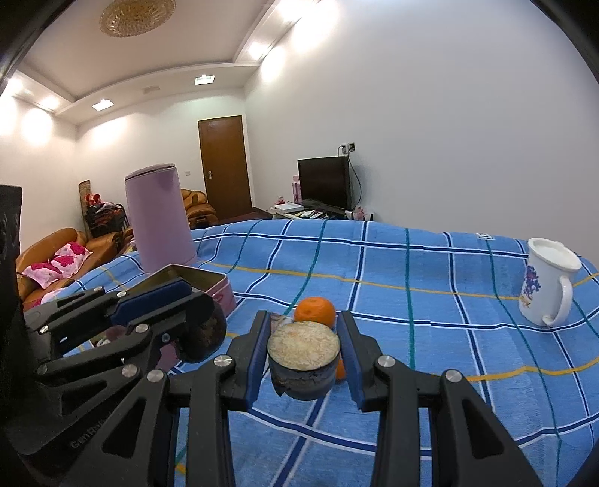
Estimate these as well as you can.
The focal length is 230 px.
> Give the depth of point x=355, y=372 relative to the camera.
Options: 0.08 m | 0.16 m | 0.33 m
0.08 m
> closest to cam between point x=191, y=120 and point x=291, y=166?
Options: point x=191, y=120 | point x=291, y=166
point x=291, y=166
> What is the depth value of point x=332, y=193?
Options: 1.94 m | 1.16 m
1.94 m
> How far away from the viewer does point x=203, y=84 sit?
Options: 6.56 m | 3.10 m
3.10 m
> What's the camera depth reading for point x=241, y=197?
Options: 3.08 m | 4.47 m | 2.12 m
4.47 m
